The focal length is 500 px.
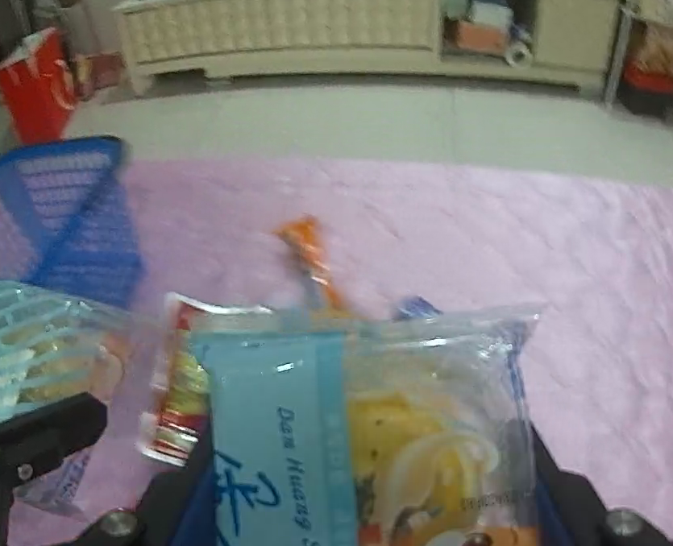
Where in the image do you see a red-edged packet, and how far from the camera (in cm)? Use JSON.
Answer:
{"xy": [176, 395], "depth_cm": 33.5}

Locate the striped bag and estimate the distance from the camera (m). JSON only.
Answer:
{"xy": [22, 363], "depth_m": 0.129}

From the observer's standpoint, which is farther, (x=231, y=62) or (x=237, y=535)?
(x=231, y=62)

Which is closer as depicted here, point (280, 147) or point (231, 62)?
point (280, 147)

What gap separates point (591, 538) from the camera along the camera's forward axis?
6.7 cm

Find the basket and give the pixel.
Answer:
(46,226)

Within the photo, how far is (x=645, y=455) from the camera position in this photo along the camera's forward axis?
0.909ft

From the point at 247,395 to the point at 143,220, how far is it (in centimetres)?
44.7

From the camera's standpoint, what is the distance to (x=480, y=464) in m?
0.085

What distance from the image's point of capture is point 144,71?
5.394 feet

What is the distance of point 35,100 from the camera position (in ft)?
4.672

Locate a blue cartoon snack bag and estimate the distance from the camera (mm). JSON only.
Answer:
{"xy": [369, 476], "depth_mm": 86}

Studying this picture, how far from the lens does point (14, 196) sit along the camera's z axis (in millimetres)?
409

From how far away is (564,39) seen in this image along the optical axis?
1.348 metres

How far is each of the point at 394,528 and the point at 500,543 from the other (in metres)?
0.020

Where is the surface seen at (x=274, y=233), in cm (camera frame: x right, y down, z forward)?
(-5.8, -3.7, 45.9)

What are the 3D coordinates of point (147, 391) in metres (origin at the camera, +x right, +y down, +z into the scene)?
(-0.146, 0.089, 0.351)

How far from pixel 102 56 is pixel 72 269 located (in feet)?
6.717

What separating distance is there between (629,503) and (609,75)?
5.135 ft

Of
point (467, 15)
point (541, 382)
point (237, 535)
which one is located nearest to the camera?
point (237, 535)

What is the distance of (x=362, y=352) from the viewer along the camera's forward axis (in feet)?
0.321
